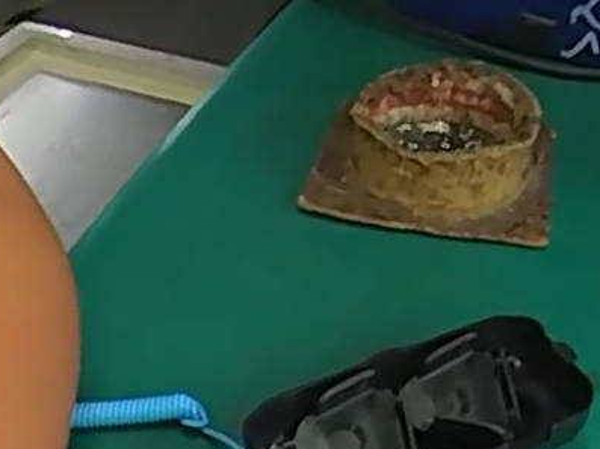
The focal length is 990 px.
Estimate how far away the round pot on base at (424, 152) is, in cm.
45.9
